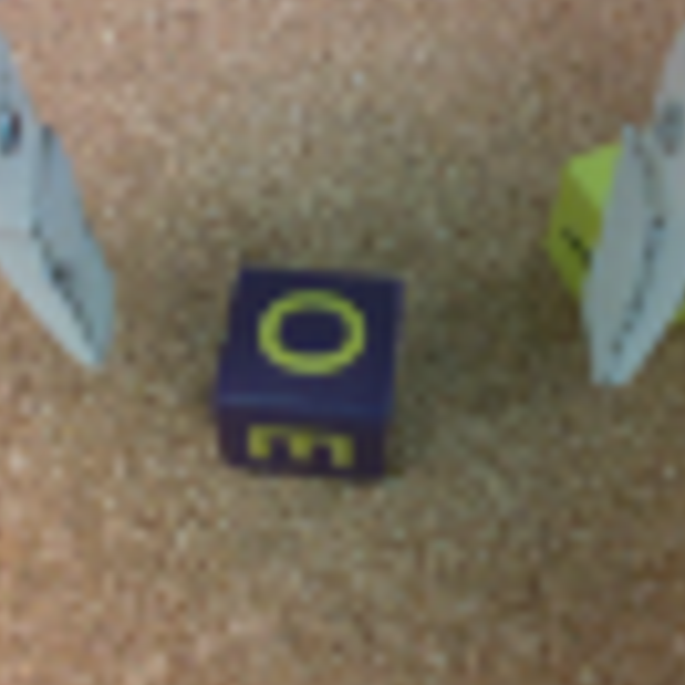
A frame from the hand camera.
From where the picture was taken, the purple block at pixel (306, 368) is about 21.6 cm away.
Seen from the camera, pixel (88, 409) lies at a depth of 24.7 cm.
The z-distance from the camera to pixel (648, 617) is 22.3 cm.
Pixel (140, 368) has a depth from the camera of 25.2 cm.
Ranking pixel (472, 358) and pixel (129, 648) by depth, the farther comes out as pixel (472, 358).
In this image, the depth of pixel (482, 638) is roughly 22.1 cm.
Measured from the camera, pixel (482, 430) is 24.5 cm away.
